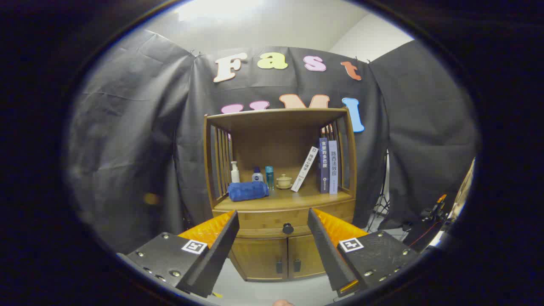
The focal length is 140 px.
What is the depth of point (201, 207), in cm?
76.9
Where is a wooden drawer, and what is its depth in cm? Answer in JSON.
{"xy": [261, 223], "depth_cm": 44.3}
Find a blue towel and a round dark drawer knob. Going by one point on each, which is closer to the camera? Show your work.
Blue towel: at (248, 190), depth: about 56.1 cm
Round dark drawer knob: at (287, 228), depth: about 42.0 cm
Comparison: 42.0 < 56.1
Closer: round dark drawer knob
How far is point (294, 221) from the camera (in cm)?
44.4
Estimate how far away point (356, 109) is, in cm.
87.7
